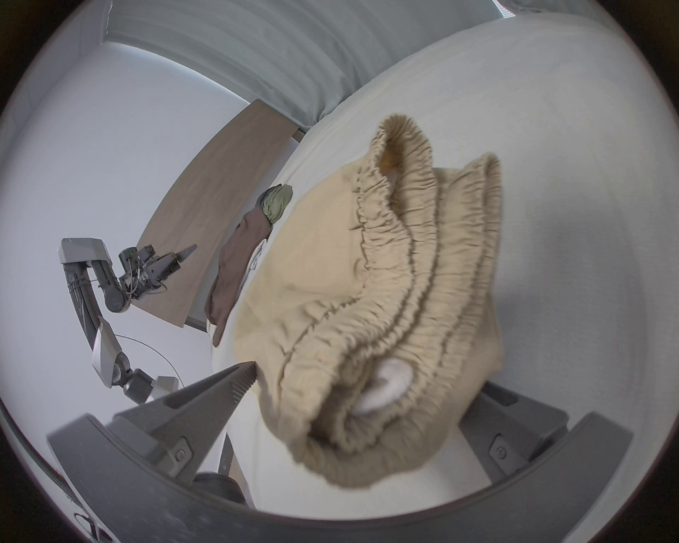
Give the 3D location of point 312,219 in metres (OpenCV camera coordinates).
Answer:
(-0.026, -0.053, 0.177)

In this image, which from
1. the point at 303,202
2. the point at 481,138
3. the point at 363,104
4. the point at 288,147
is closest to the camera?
the point at 481,138

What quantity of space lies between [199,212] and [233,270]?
0.636 metres

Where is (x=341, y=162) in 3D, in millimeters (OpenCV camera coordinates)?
(5, -195, 294)

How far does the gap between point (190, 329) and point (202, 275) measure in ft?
0.912

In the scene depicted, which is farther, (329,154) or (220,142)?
(220,142)

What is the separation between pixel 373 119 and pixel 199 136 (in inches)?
46.27

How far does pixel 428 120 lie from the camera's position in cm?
15.6

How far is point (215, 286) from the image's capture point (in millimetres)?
512

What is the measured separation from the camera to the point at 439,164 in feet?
0.401

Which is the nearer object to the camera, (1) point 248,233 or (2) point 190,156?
(1) point 248,233

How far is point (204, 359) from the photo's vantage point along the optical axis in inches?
29.86

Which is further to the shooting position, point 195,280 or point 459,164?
point 195,280

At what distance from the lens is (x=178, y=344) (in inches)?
27.13

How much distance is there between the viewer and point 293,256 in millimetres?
182

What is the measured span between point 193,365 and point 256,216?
0.830m

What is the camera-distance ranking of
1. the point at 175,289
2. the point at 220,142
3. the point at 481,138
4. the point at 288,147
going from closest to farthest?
the point at 481,138 → the point at 175,289 → the point at 220,142 → the point at 288,147

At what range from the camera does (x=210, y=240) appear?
2.705 ft

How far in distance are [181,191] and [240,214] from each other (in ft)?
1.157

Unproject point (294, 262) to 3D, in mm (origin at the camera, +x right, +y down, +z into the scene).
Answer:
(-43, -10, 177)

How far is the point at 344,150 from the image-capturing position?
0.316 m

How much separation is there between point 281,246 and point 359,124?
33.6 cm

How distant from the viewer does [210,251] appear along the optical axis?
0.823 metres
